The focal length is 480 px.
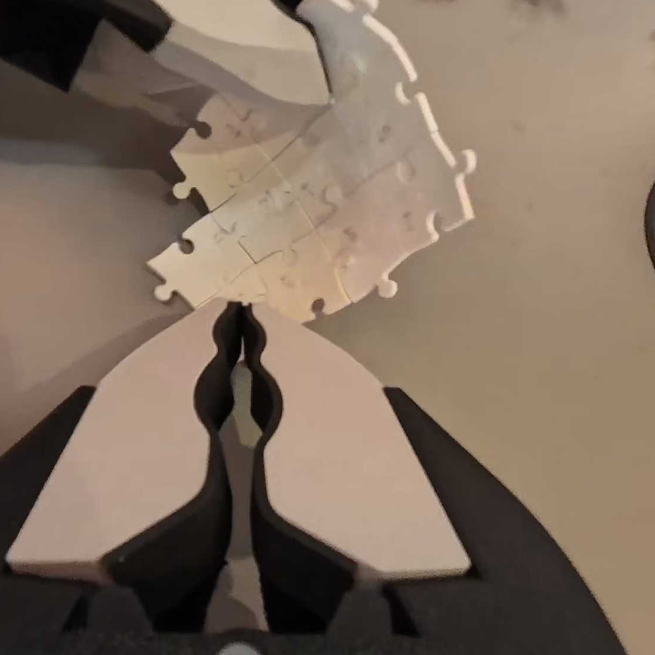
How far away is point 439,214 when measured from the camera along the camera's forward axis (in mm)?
140

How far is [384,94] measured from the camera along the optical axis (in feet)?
0.456

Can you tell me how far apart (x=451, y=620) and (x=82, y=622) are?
4.5cm

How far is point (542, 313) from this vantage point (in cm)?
20.4

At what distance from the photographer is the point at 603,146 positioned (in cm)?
23.2

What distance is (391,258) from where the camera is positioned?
0.505ft

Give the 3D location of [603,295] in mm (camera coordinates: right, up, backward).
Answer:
(106, 12, -213)

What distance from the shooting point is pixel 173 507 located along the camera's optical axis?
66mm

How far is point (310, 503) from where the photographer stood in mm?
71

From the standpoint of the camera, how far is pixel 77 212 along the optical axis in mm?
162

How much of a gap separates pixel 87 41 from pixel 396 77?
0.079m

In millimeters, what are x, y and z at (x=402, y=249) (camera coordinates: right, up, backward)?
(20, 23, -151)

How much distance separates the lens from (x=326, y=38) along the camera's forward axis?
13.4cm

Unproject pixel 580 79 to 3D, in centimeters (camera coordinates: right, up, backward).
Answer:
(10.6, 10.7, -23.7)
